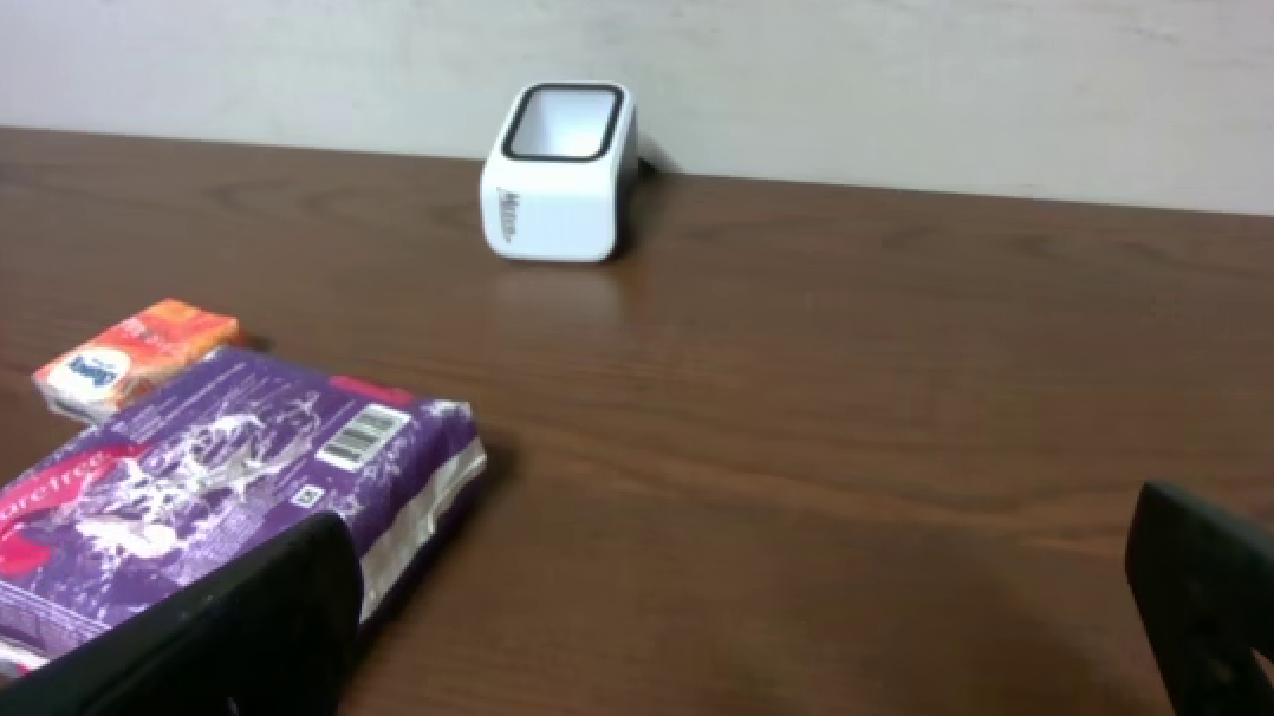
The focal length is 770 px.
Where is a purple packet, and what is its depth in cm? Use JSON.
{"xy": [265, 443], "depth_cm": 26.5}
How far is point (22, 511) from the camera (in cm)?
24.1
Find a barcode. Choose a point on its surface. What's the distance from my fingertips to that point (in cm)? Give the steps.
Where the fingertips would meet: at (721, 569), depth: about 9.5 cm
Barcode: at (377, 424), depth: about 28.1 cm
Forward = object depth - fingertip depth = 28.1 - 9.5 = 18.6 cm
Right of the fingertips: about -12.7 cm
Down from the fingertips: about 1.5 cm
Distance = sqrt(forward^2 + right^2 + down^2) = sqrt(18.6^2 + (-12.7)^2 + 1.5^2) = 22.6 cm
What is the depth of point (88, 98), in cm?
70.1
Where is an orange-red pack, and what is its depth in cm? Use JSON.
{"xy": [128, 360], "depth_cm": 36.3}
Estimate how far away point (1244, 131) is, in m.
0.528
